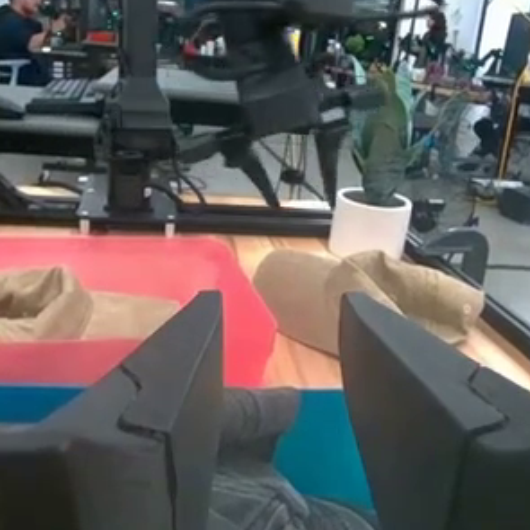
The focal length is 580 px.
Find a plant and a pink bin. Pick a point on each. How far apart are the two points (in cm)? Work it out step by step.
Plant: pixel (387, 153), depth ~ 67.5 cm
Pink bin: pixel (171, 268), depth ~ 55.2 cm
Offset in the image plane ~ 26.6 cm
Depth offset = 67.5 - 55.2 = 12.3 cm
Straight-line distance = sqrt(offset in the image plane**2 + depth offset**2) = sqrt(26.6**2 + 12.3**2) = 29.3 cm
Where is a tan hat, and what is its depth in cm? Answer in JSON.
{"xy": [18, 304], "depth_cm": 46.0}
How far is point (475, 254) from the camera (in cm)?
73.9
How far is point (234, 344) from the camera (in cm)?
41.1
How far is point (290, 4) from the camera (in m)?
0.416
